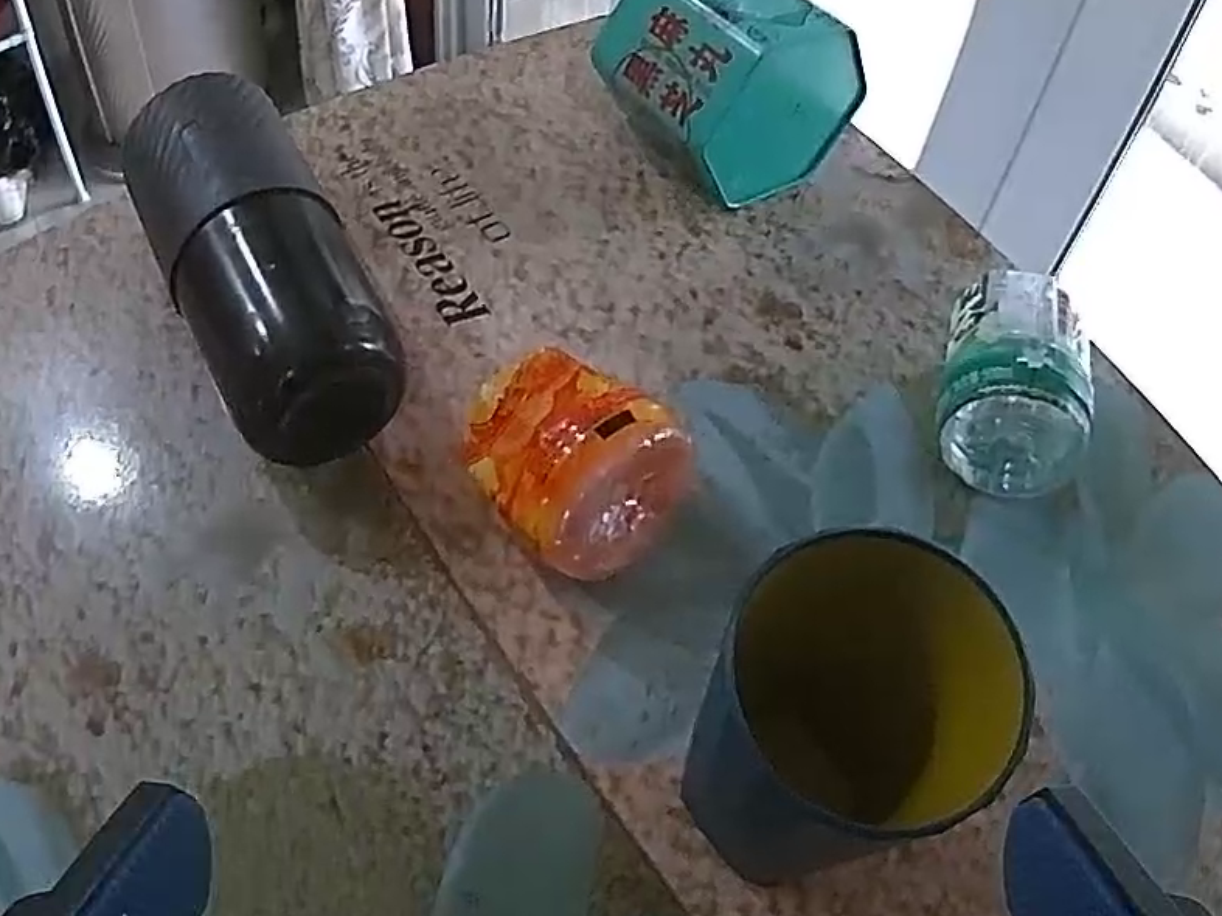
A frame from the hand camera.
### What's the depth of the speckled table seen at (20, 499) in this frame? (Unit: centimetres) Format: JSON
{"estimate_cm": 33.4}

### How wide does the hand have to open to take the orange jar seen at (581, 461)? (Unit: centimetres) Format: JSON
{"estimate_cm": 8.0}

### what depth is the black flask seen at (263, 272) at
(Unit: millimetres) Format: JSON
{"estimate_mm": 315}

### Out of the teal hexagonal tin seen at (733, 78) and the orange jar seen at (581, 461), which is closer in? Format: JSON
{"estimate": "orange jar"}

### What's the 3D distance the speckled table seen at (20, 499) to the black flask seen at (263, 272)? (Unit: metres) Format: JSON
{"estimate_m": 0.143}

